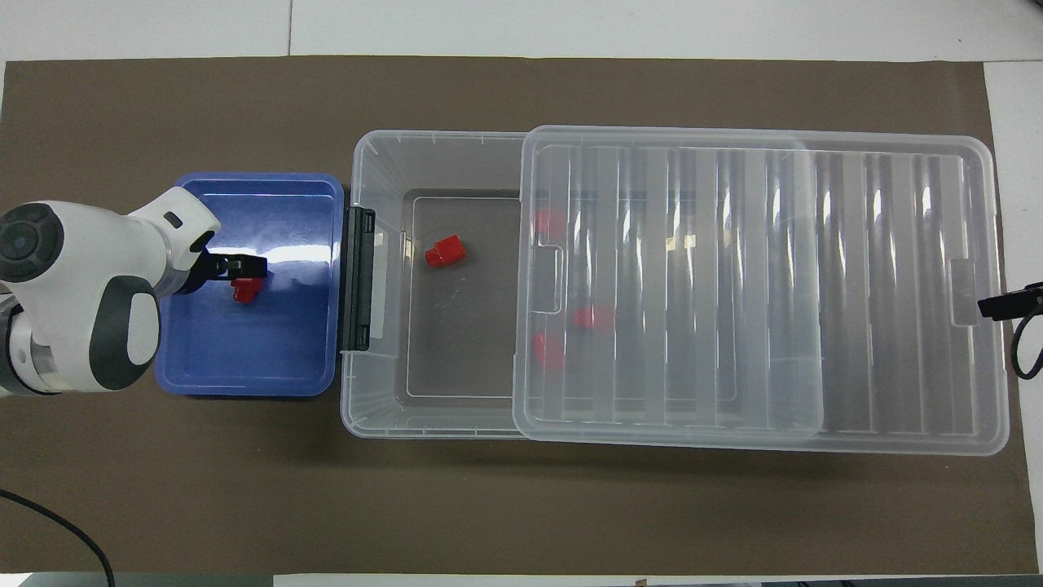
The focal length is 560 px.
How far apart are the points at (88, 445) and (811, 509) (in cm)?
107.5
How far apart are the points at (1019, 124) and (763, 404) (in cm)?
68.2
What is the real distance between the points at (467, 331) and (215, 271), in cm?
34.8
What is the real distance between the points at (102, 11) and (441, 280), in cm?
72.6
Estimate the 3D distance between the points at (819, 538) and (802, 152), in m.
0.553
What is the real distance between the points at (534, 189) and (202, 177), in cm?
53.1
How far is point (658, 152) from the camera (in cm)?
70.0
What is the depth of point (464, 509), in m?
0.820
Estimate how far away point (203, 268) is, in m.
0.678
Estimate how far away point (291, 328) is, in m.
0.843
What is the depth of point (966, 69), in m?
0.891
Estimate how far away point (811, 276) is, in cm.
68.0
